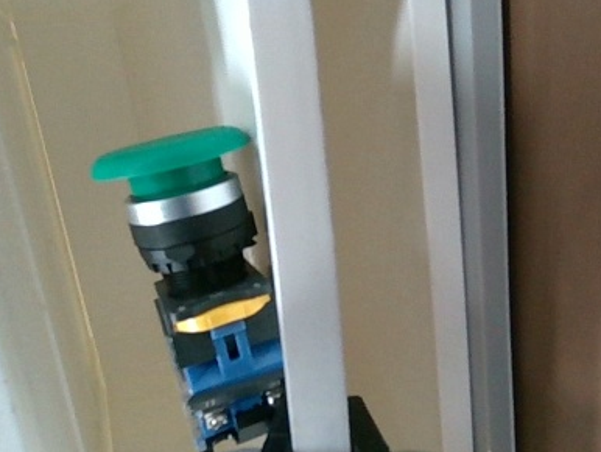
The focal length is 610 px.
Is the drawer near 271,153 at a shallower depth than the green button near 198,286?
yes
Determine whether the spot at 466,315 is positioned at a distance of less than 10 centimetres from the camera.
no
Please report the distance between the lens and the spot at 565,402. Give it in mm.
184 millimetres
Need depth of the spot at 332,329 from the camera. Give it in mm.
124 millimetres
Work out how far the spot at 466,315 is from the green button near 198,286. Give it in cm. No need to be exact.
10 centimetres
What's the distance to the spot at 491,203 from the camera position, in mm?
187 millimetres
